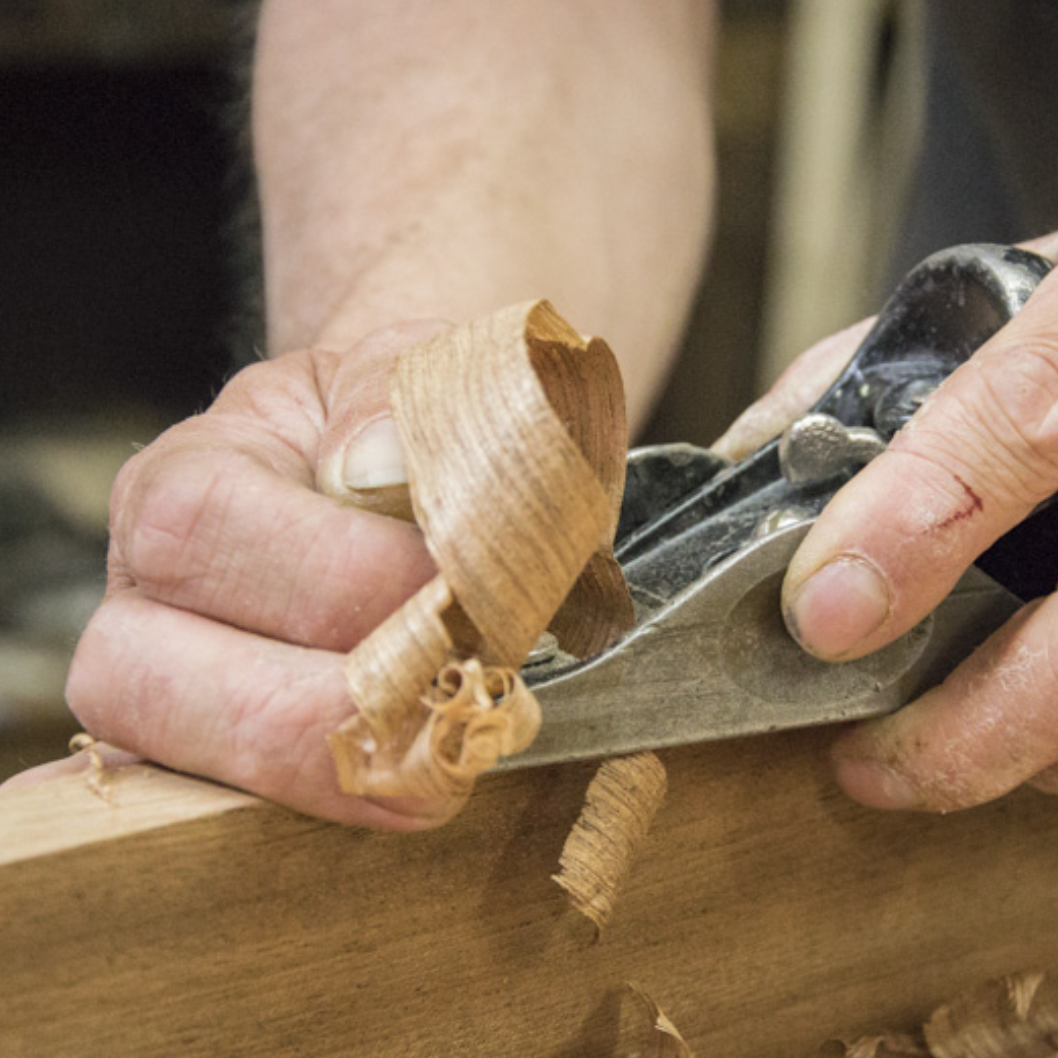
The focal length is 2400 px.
Operator: Before I do anything, I need to know how wide the curled wood shaving at pixel <492, 551> is. In inches, please. Digits only.
Robot: 1.3
Operator: which is deeper the hand plane at pixel <758, 531> or the curled wood shaving at pixel <492, 551>
Robot: hand plane
Operator: Measure the straight-line distance from the curled wood shaving at pixel <492, 551> to the hand plane at pixel <758, 531>. In inches, please. Digits only.
Robot: 2.9
